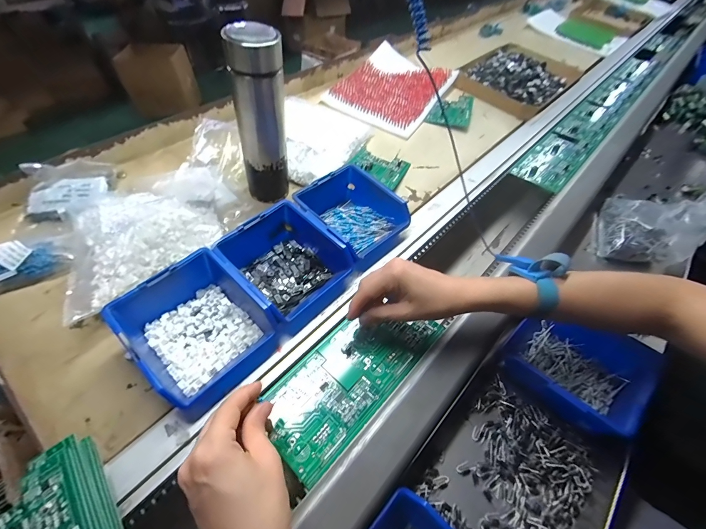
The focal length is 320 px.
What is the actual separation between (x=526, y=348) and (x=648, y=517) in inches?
8.43

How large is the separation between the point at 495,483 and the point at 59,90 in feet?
9.421

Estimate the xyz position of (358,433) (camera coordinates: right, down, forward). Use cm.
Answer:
(0.5, 16.5, 31.1)

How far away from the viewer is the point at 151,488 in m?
0.283

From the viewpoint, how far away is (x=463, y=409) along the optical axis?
372 mm

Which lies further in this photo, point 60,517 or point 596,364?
point 596,364

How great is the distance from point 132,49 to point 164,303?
2.057 m

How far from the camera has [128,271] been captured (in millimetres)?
388

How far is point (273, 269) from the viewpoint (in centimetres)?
42.2

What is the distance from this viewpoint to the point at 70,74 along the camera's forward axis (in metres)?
1.967

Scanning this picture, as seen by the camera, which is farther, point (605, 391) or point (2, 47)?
point (2, 47)

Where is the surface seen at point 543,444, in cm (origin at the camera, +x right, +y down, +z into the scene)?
(20.6, 19.4, 34.4)

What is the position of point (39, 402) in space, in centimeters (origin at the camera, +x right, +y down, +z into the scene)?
(-30.9, 13.6, 31.5)

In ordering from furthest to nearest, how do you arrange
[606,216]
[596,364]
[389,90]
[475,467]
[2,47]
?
[2,47]
[389,90]
[606,216]
[596,364]
[475,467]

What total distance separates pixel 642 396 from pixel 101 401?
0.544 meters

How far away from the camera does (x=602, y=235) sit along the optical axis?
1.773 feet

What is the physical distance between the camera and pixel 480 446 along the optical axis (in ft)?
1.148

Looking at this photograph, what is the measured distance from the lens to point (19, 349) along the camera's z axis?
1.108 ft

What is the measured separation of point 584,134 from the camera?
2.205 ft

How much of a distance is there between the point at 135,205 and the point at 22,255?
129 millimetres

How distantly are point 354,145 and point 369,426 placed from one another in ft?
1.493

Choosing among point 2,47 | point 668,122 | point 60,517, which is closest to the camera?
point 60,517

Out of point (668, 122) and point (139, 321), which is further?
point (668, 122)
